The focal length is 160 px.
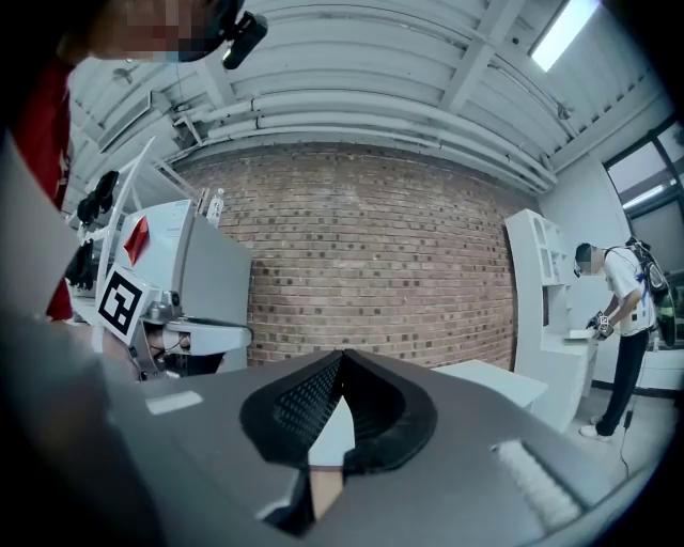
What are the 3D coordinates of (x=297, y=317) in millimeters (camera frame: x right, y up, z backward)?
(-277, -279, -927)

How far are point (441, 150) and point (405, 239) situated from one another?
111.1 centimetres

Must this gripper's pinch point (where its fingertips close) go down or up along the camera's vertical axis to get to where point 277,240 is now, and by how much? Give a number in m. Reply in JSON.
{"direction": "up", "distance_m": 0.253}

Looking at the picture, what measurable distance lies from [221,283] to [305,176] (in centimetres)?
94.6

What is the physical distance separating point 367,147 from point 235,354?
1.76 m

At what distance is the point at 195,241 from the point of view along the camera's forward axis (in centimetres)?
44.0

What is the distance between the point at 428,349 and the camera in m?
0.93

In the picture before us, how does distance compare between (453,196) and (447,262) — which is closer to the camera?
(447,262)

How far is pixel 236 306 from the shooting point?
2.435 feet

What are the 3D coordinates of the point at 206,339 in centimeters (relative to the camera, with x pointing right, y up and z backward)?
(-14.7, -7.3, -13.5)

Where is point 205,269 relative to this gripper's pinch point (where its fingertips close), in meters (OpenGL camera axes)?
(-0.521, 0.060, -0.400)

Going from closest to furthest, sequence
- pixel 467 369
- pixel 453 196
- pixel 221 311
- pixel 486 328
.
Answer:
1. pixel 221 311
2. pixel 467 369
3. pixel 486 328
4. pixel 453 196

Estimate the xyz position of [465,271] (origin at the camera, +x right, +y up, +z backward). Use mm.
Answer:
(906, -3, -1036)

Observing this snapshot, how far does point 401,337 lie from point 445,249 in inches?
27.35

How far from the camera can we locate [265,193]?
3.487 feet

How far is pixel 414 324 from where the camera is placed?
95.5cm

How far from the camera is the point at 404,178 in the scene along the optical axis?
1.15 meters

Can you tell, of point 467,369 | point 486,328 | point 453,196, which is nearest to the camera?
point 467,369

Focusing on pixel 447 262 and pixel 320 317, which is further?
pixel 447 262

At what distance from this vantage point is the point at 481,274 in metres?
1.04

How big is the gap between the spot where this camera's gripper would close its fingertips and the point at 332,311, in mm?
862

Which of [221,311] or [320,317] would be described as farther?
[320,317]

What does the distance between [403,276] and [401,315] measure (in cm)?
25.3

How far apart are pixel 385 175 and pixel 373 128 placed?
40.2cm

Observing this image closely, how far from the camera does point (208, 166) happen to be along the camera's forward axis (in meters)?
1.12

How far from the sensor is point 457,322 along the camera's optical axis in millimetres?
969

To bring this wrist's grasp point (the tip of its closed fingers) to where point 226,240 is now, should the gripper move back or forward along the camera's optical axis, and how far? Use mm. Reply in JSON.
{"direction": "forward", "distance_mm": 525}
